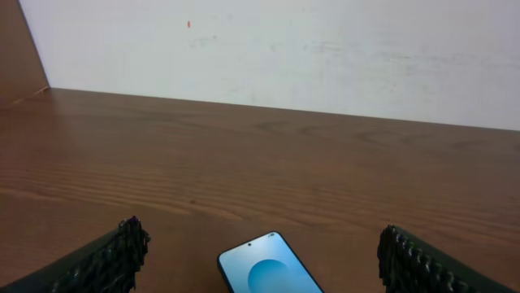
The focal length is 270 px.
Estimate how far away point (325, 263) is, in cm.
27.9
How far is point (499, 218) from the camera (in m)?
0.356
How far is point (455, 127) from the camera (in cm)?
60.2
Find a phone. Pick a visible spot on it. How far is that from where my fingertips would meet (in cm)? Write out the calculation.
Where the fingertips would meet: at (259, 240), depth ≈ 9.5 cm
Phone: at (261, 265), depth ≈ 26.1 cm
Ahead = object depth − fingertip depth = 26.1 − 9.5 = 16.6 cm
Right of the fingertips ≈ 0.0 cm
Down from the fingertips ≈ 8.4 cm
Distance = √(ahead² + right² + down²) = √(16.6² + 0.0² + 8.4²) = 18.6 cm
